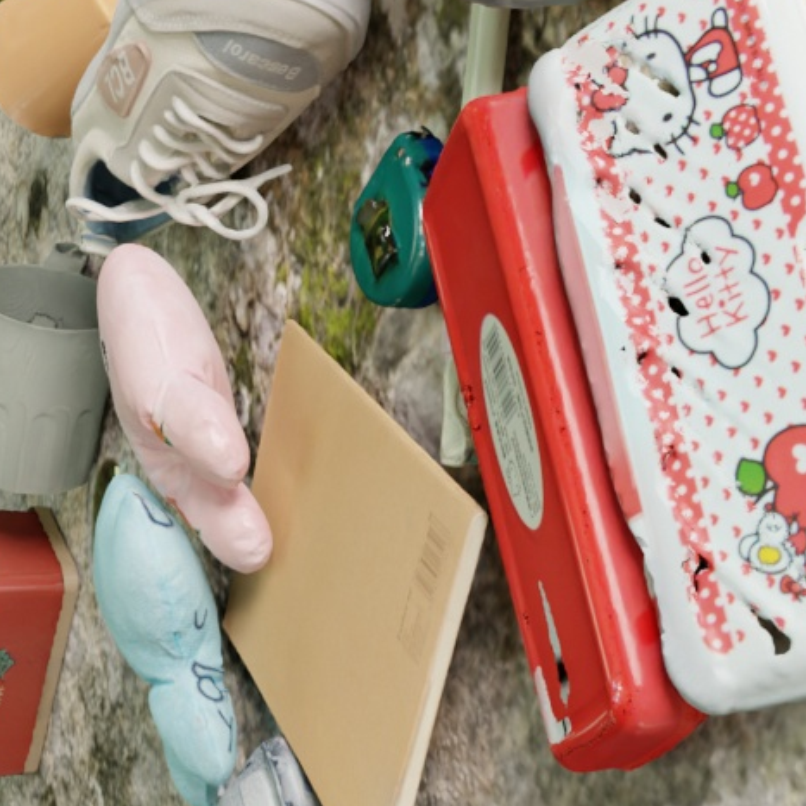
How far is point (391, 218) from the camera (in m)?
0.565
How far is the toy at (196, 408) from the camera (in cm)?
68.9
